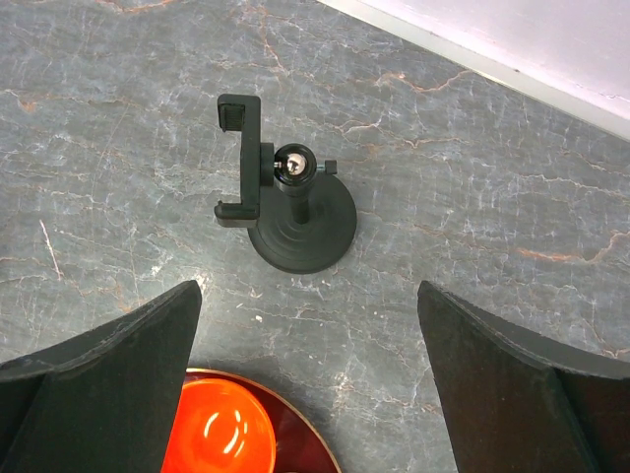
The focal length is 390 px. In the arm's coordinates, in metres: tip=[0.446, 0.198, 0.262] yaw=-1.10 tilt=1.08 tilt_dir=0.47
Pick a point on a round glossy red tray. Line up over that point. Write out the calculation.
Round glossy red tray: at (302, 452)
Where the gripper would land: (311, 309)
Offset right in the picture ≈ -0.009 m
Offset up in the picture ≈ -0.132 m
Picture right, in the arm's axes = (cos(yaw), sin(yaw)) = (cos(-1.10), sin(-1.10)) = (0.454, -0.891)
Picture up, in the arm's axes = (-sin(yaw), cos(yaw)) = (0.891, 0.454)
Move = offset right × picture right + offset up × picture up = -0.009 × (0.454, -0.891) + (-0.132) × (0.891, 0.454) = (-0.122, -0.052) m
Target = tip + move = (0.446, 0.198) + (-0.122, -0.052) = (0.324, 0.146) m
Distance to move = √((-0.122)² + (-0.052)²) = 0.133 m
Lined up already (within 0.02 m)? 0.133 ≥ 0.02, so no
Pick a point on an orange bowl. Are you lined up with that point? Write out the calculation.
Orange bowl: at (221, 434)
Where the gripper would land: (311, 309)
Offset right in the picture ≈ -0.079 m
Offset up in the picture ≈ -0.108 m
Picture right, in the arm's axes = (cos(yaw), sin(yaw)) = (cos(-1.10), sin(-1.10)) = (0.454, -0.891)
Picture up, in the arm's axes = (-sin(yaw), cos(yaw)) = (0.891, 0.454)
Move = offset right × picture right + offset up × picture up = -0.079 × (0.454, -0.891) + (-0.108) × (0.891, 0.454) = (-0.132, 0.021) m
Target = tip + move = (0.446, 0.198) + (-0.132, 0.021) = (0.314, 0.219) m
Distance to move = √((-0.132)² + 0.021²) = 0.134 m
Lined up (within 0.02 m)? 0.134 ≥ 0.02, so no
